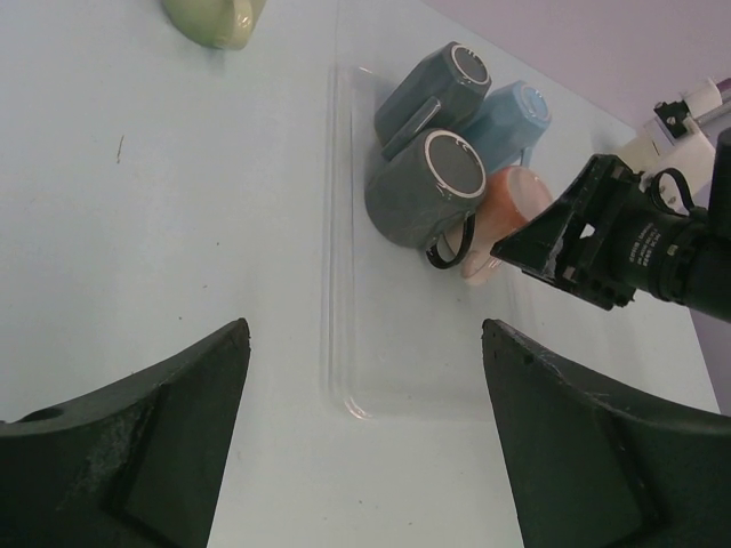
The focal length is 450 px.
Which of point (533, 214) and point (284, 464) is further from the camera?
point (533, 214)

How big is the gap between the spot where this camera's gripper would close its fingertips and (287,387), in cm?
21.2

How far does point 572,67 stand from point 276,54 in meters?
0.553

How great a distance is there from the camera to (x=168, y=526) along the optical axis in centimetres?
9.1

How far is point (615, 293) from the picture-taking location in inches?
13.49

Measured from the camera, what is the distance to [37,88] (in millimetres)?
317

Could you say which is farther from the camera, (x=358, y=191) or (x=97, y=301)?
(x=358, y=191)

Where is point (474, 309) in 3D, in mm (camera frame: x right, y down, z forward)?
(112, 34, 476)

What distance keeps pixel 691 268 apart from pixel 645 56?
64.3cm

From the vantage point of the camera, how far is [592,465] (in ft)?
0.250

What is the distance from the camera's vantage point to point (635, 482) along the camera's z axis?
0.207 ft

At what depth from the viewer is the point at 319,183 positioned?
1.390ft

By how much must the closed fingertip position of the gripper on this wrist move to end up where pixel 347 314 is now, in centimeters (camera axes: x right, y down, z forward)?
(-1.7, 1.5, 24.2)

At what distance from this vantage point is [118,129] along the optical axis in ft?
1.110

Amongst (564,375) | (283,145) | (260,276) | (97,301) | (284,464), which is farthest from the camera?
(283,145)

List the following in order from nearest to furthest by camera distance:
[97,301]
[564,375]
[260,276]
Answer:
[564,375] → [97,301] → [260,276]

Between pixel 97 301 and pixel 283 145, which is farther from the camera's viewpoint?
pixel 283 145

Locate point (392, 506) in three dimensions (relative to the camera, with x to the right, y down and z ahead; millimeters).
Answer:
(18, 182, 354)

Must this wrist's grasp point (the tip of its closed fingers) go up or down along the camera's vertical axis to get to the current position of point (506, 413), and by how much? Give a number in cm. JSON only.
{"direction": "down", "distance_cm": 2.0}

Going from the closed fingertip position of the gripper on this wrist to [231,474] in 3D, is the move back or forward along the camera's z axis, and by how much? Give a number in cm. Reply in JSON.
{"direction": "forward", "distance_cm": 15.1}

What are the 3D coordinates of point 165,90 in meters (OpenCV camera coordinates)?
(-0.171, -0.157, 0.371)

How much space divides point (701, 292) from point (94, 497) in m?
0.321

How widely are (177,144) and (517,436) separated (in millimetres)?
347

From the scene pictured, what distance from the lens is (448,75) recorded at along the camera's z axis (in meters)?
0.419

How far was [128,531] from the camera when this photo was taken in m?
0.077

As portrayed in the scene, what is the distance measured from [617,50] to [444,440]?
0.698 metres
